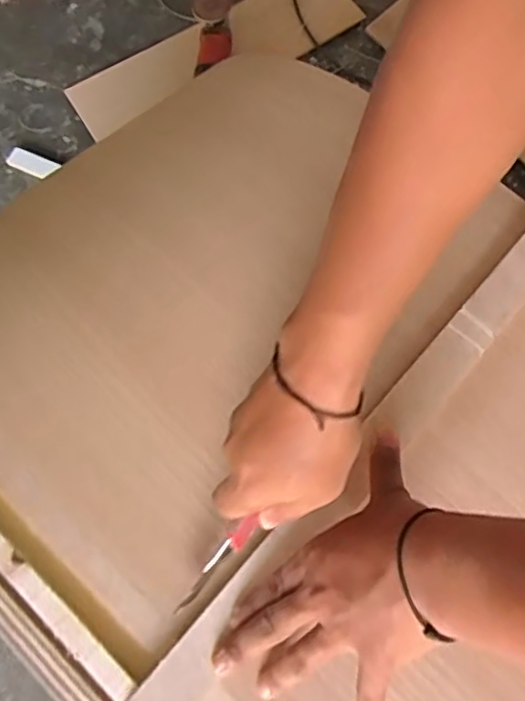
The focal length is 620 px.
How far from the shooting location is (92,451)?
18.29 inches

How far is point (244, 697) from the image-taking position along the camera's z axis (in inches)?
17.10

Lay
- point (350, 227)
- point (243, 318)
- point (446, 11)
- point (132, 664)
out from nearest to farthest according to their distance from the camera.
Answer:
point (446, 11) → point (350, 227) → point (132, 664) → point (243, 318)

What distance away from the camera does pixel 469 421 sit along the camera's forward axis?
470 millimetres

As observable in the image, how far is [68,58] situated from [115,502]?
121.1 centimetres

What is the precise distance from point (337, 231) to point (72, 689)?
0.345m

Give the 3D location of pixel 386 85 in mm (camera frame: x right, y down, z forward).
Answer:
(58, -124, 274)

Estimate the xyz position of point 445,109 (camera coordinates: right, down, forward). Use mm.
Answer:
(83, -109, 265)

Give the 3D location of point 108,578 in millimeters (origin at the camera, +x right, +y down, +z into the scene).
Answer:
(-103, 150, 458)

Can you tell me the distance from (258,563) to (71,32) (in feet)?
4.501

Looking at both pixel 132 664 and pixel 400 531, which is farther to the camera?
pixel 132 664

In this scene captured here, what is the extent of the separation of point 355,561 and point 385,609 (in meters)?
0.028

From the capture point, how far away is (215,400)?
0.470 meters

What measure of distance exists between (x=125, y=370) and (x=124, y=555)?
0.125 metres

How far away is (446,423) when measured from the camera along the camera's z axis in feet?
1.536

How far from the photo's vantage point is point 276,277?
19.99 inches

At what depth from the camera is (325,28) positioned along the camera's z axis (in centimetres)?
135.3

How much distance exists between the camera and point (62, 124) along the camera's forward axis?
4.407 ft

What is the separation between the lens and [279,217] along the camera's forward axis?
0.531 meters

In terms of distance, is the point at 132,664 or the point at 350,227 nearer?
the point at 350,227

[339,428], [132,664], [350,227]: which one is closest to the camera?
[350,227]

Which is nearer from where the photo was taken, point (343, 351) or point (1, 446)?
point (343, 351)
